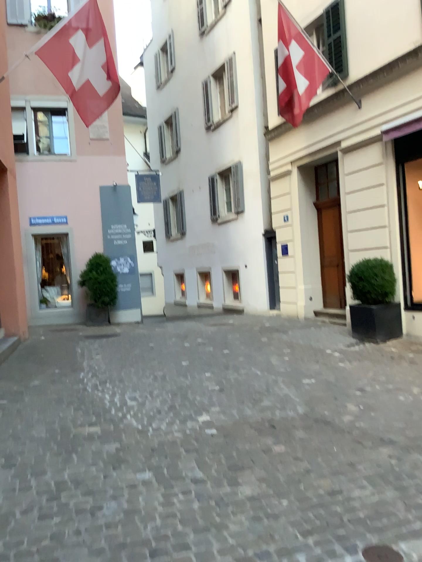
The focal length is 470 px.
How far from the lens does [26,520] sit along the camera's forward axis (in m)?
2.45

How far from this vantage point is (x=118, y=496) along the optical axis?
8.90ft

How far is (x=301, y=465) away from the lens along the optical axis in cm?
318

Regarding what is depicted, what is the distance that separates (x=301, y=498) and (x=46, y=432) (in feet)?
7.01

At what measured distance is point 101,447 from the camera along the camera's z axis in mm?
3459

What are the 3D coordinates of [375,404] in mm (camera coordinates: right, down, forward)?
(1610, 1255, 4551)

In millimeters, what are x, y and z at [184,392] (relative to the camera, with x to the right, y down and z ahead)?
(-271, 1260, 4992)

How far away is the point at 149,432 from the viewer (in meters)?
3.80

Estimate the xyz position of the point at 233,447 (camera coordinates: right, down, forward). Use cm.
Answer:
(17, 129, 349)

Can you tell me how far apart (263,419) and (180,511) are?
5.67 feet

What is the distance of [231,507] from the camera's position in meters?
2.60

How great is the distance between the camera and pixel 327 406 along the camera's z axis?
4508mm

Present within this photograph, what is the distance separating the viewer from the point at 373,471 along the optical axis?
10.1 feet

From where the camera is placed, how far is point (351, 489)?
9.32ft
